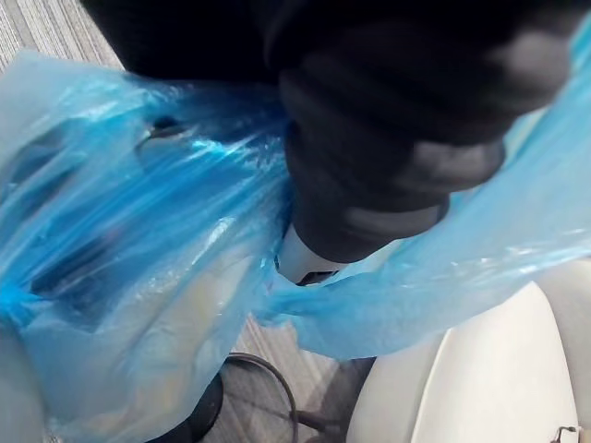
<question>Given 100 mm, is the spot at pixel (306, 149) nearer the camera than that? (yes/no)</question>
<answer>yes</answer>
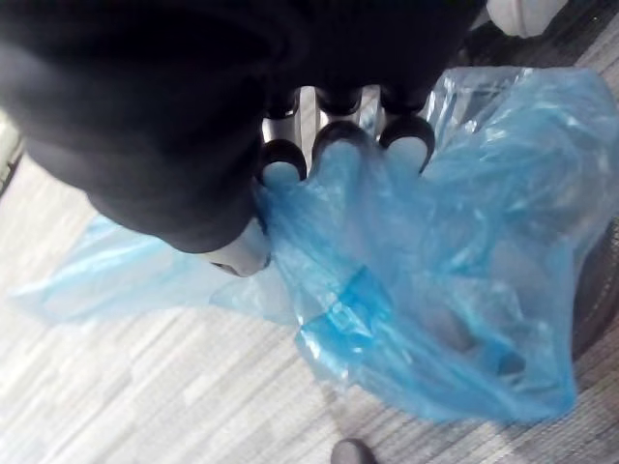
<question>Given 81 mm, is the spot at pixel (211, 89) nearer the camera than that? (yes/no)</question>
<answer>yes</answer>
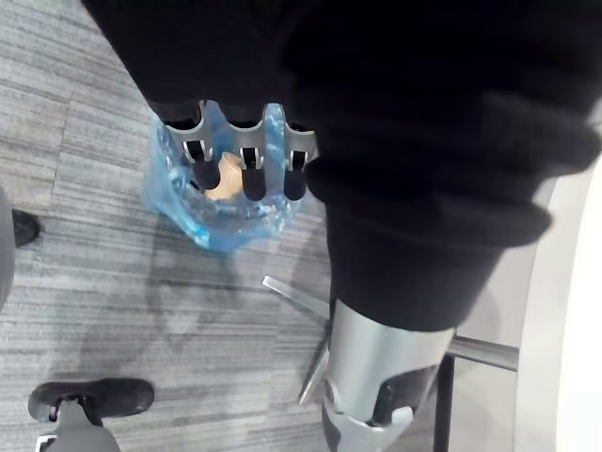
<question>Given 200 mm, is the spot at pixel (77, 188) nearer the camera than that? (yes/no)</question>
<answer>no</answer>
